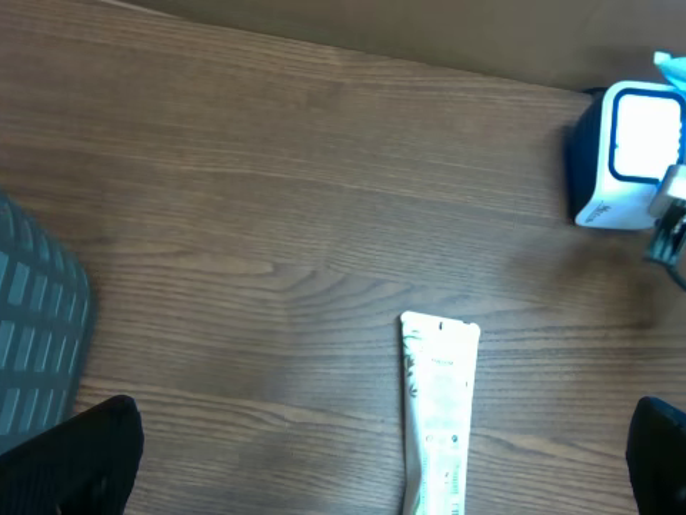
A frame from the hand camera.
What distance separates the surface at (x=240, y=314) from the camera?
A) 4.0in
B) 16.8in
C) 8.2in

B)

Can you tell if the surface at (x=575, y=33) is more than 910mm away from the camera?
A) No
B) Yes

A)

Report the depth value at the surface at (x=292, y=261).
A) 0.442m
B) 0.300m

A)

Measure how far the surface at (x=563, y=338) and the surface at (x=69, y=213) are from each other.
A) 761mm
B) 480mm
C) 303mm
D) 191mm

B)

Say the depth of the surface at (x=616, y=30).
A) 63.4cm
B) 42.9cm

B)

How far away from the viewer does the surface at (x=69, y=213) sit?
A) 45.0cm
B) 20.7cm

A)

